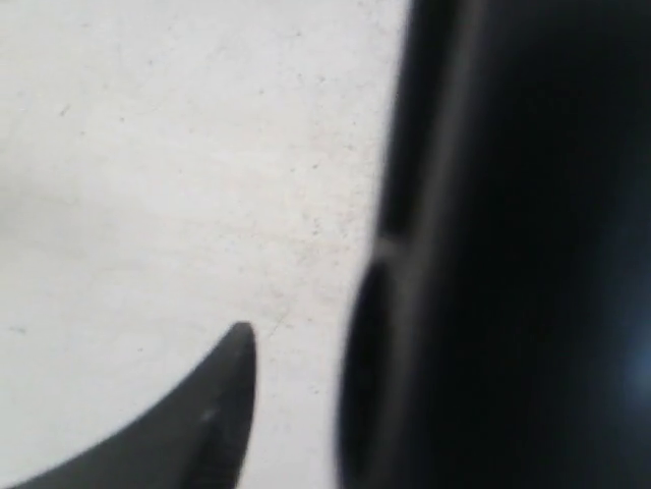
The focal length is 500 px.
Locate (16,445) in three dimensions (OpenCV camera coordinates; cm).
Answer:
(-10.9, 7.9, 17.9)

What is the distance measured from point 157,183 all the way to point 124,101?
0.087ft

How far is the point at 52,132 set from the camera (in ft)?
0.515

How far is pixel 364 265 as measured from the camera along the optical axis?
163mm

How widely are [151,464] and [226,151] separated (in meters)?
0.108

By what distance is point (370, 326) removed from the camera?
16.8 centimetres

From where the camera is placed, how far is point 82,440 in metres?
0.178

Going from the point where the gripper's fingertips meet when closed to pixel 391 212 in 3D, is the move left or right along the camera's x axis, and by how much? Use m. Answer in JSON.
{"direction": "right", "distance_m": 0.022}

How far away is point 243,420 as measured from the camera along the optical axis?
0.323 ft

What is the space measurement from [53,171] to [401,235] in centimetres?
11.2

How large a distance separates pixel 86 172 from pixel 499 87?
5.08 inches

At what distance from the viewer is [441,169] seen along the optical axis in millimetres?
155

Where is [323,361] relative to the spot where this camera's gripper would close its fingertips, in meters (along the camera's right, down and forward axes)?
(0.001, 0.015, 0.051)

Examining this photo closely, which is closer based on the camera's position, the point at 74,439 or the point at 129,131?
the point at 129,131

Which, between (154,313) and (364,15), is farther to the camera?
(154,313)

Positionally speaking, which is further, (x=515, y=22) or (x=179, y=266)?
(x=179, y=266)

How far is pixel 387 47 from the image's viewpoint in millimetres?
149

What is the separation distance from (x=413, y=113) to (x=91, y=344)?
13.1 centimetres

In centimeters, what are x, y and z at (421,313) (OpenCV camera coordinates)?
(3.2, 3.0, 16.6)

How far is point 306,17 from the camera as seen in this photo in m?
0.149

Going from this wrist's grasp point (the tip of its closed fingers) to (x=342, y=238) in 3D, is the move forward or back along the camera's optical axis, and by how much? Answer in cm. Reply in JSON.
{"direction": "forward", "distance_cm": 4.2}

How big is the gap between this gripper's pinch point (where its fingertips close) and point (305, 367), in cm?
5.5

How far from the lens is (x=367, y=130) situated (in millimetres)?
155

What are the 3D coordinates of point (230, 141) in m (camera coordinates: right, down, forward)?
(-0.029, -0.025, 0.157)

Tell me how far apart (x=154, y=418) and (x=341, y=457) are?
11.9cm
